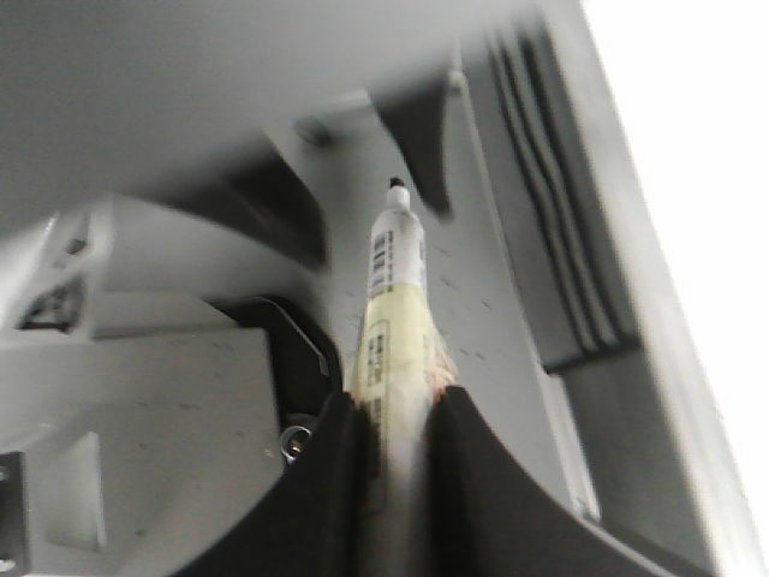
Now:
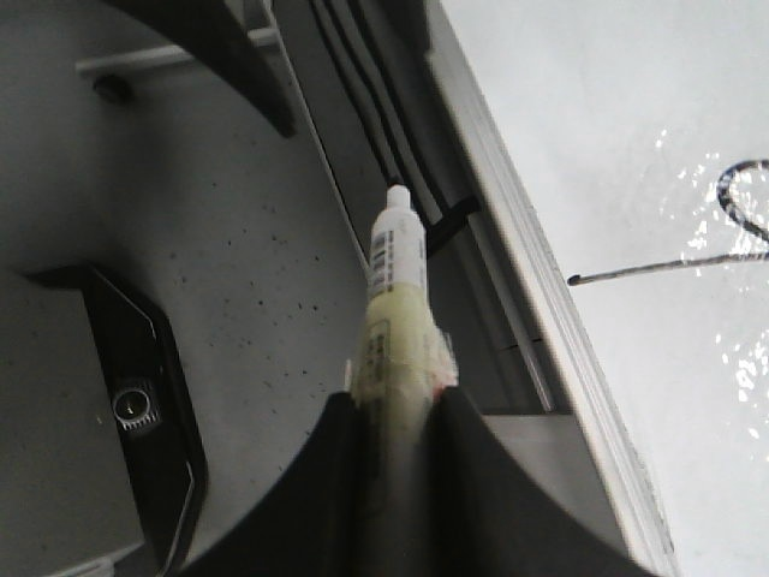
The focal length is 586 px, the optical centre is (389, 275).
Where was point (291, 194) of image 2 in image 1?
[466, 237]
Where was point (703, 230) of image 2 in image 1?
out of view
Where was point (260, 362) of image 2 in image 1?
hidden
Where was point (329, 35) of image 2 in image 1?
[510, 118]
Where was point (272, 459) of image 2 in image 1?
hidden
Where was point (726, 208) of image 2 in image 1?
out of view
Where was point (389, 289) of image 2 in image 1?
moved
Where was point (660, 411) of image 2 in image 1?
out of view
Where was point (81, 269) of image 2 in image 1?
[268, 304]
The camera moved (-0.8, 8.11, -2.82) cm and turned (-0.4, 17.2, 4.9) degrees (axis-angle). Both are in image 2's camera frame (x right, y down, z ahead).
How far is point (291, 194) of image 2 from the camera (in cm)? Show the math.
Match in image 1: (466, 237)
Lens distortion: small
Corrected for the turn = (466, 237) rotated by (0.4, -17.2, -4.9) degrees = (285, 234)
Parallax in y = 234 − 194 = 40 px
Pixels from centre = 234 − 275 = -41 px
Depth = (focal length × move down − pixels from centre × move ahead) / parallax = (586 × 8.11 − (-41) × (-2.82)) / 40 = (4752.46 − 115.62) / 40 = 4636.84 / 40 = 115.9 cm
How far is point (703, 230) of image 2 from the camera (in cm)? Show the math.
Match in image 1: out of view, so can't triangulate
Estimated depth ≈ 25.7 cm
